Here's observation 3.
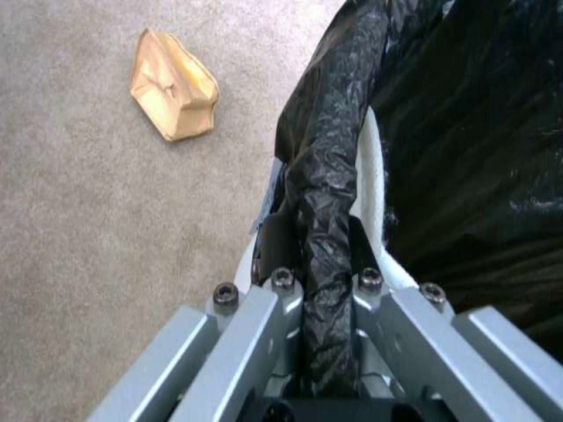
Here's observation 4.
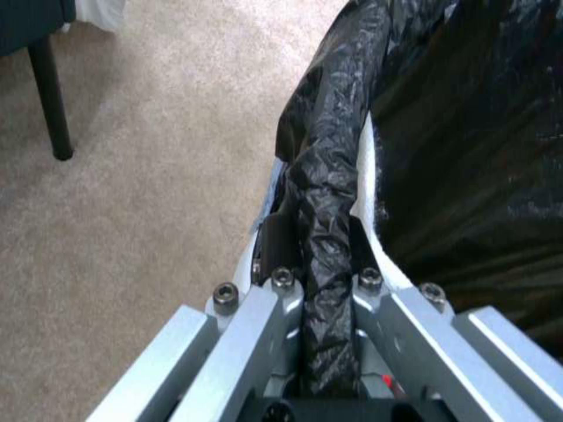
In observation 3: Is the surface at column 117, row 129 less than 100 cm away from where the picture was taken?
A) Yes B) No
A
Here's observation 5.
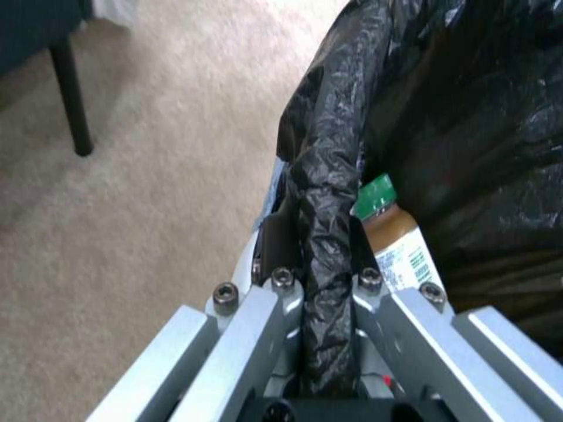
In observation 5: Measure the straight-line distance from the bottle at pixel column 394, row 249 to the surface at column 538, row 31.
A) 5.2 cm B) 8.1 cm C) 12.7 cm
C
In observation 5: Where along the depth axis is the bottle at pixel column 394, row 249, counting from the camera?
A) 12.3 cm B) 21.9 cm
B
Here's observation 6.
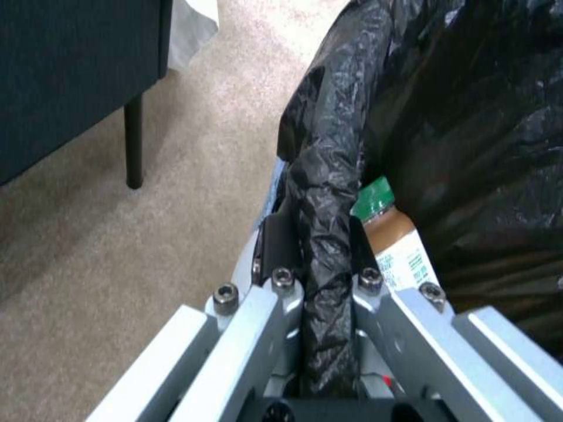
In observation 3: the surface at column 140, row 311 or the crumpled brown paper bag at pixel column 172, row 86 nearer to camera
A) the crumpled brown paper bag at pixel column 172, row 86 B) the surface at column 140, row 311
B
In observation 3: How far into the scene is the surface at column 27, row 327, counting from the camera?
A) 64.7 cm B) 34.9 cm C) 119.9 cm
B
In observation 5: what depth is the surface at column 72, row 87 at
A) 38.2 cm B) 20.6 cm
A
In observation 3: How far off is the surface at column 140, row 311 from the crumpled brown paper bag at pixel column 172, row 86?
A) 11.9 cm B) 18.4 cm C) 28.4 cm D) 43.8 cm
C
